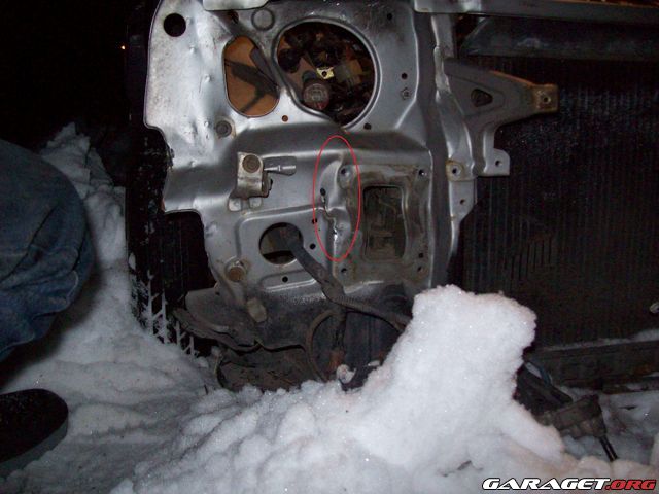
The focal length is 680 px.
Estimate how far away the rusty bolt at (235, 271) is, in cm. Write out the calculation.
Edge pixels: (236, 260), (236, 282)
Actual size ≈ 2.8 cm
Apparent size = 282 - 260 = 22 px
Depth = focal length × actual size / apparent size = 680 × 2.8 / 22 = 86.5 cm
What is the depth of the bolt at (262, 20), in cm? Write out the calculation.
Edge pixels: (251, 19), (274, 19)
Actual size ≈ 2.9 cm
Apparent size = 274 - 251 = 23 px
Depth = focal length × actual size / apparent size = 680 × 2.9 / 23 = 85.7 cm
